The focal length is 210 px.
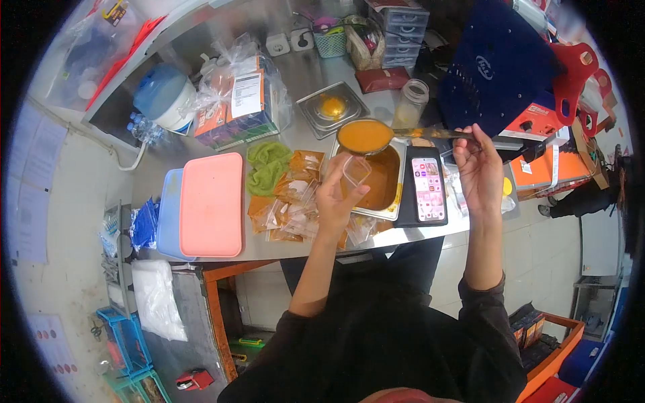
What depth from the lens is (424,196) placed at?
457mm

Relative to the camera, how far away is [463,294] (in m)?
0.322

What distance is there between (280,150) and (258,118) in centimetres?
11.5

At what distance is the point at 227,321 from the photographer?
107.9 centimetres

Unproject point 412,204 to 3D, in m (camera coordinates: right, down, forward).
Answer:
(0.219, -0.005, 0.469)

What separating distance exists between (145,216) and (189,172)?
0.281m

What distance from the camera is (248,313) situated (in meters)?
1.297

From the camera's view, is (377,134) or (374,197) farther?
(374,197)

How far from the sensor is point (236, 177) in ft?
1.806

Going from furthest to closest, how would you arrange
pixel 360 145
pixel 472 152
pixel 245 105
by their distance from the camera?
1. pixel 245 105
2. pixel 472 152
3. pixel 360 145

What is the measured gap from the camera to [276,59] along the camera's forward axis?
679 millimetres

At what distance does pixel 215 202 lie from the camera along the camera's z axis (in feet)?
1.779

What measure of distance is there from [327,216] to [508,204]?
0.549m

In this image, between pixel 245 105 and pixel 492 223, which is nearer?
pixel 492 223

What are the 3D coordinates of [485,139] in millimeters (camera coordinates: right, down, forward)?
(217, -90, 200)

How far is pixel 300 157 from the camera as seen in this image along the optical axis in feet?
1.757

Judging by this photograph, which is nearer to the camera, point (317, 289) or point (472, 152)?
point (472, 152)

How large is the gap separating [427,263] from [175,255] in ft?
2.772

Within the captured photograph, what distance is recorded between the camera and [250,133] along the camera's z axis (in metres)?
0.533

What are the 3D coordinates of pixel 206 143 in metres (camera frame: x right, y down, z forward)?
(-0.341, -0.187, 0.520)

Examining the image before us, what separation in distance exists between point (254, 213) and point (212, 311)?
1.237 ft

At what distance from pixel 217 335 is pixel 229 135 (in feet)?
2.092

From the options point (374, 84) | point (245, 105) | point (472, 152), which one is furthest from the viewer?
point (374, 84)
